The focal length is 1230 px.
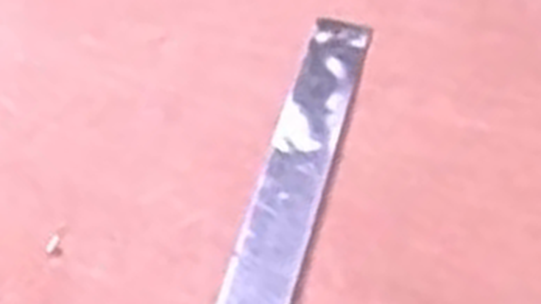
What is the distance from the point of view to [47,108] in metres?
0.822

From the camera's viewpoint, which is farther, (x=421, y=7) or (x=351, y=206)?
(x=421, y=7)

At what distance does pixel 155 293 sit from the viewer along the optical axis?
714 mm

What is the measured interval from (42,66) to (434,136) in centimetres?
27.6

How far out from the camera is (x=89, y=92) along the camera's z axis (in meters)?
0.835

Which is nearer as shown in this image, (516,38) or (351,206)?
(351,206)

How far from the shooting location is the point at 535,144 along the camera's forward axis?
798 mm

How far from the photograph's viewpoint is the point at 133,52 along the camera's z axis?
0.868 m

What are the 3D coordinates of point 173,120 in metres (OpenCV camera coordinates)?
(-0.064, -0.021, 0.815)

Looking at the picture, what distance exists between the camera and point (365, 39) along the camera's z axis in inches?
34.07

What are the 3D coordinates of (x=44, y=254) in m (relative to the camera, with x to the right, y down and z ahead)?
(-0.135, 0.062, 0.733)

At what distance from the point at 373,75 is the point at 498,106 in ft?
0.281

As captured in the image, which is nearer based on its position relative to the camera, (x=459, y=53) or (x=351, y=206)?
(x=351, y=206)

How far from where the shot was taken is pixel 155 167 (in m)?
0.781

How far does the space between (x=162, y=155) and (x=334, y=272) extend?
0.464 ft

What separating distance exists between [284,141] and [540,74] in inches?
7.37

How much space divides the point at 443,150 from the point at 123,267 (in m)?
0.220

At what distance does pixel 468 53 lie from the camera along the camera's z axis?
851 millimetres

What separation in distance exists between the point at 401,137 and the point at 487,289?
12.3 centimetres

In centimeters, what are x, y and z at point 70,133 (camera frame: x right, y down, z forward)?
(-13.2, -1.2, 80.7)

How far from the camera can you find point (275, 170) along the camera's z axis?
77.4cm
